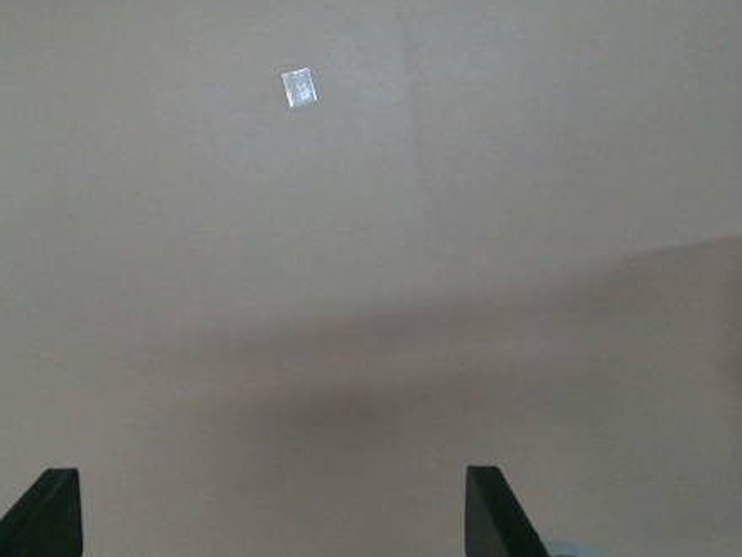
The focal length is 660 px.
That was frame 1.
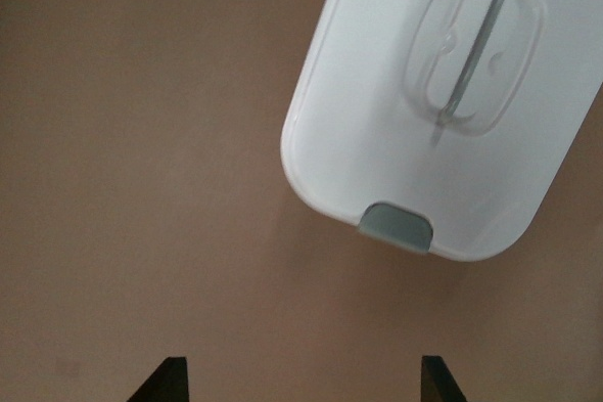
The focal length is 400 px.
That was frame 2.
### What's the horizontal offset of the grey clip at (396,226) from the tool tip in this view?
That's 6.7 cm to the right.

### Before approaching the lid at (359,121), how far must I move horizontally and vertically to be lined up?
The move is 3.3 cm to the right and 12.5 cm up.

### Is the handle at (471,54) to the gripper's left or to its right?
Right, that's it.

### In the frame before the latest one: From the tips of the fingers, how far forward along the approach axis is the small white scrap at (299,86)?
Around 40.5 cm to go.

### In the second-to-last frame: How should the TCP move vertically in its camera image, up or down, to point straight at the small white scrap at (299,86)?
Go up to aim at the small white scrap at (299,86).

